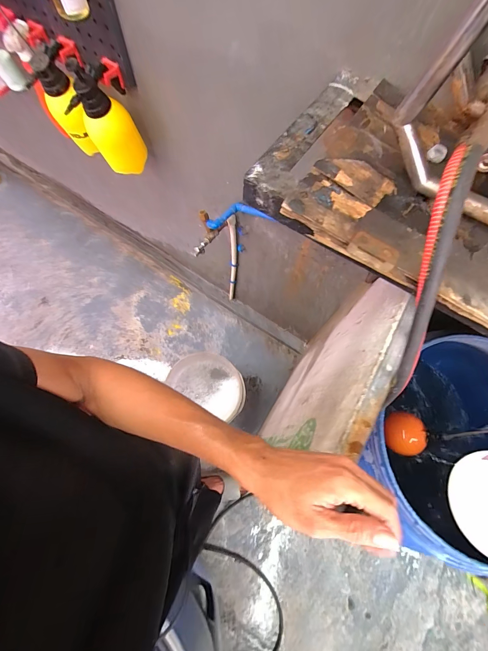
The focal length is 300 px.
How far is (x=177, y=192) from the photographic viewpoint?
1128 millimetres

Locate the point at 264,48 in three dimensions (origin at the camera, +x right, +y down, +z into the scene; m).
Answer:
(0.042, -0.555, 0.602)

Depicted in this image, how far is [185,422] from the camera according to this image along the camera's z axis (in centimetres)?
33.7

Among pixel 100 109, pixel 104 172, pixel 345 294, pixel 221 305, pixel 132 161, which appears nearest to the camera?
pixel 100 109

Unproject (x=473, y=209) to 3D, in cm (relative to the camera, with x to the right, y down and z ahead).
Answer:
(29.0, -14.7, 38.0)

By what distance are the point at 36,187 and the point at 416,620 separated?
9.614 feet

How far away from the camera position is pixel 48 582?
0.830 ft

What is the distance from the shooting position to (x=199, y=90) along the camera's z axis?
0.778 m

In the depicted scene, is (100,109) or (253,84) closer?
(253,84)

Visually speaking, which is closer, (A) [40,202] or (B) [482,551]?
(B) [482,551]

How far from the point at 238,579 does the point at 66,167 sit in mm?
2068

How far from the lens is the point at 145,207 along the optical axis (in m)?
1.336

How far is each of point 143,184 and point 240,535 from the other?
5.109 feet

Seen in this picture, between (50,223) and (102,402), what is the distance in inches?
71.99

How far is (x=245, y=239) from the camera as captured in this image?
1104 mm

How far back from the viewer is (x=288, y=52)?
0.628 m

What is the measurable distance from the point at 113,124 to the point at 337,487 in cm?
100.6

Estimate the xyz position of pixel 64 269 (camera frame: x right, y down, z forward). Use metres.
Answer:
(-1.000, -0.313, 1.672)

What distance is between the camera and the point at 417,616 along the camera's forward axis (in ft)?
4.206

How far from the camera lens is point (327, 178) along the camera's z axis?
41.5 cm

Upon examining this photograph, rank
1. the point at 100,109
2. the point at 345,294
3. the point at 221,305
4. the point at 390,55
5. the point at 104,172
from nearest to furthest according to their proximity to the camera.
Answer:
the point at 390,55
the point at 100,109
the point at 345,294
the point at 104,172
the point at 221,305

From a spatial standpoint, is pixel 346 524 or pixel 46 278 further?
pixel 46 278

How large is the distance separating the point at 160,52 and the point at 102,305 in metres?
1.209
